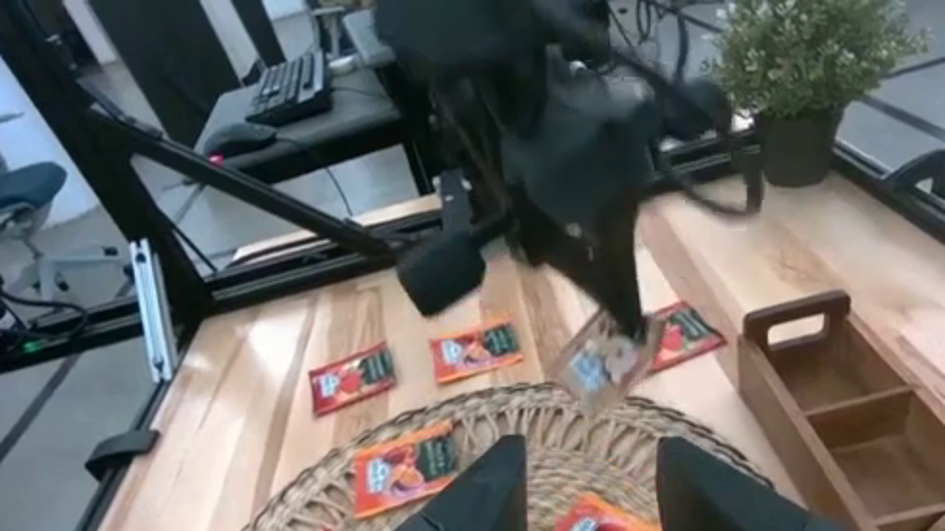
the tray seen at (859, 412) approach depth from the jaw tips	9 inches
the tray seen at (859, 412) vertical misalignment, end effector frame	down: 4 inches
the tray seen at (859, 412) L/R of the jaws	right
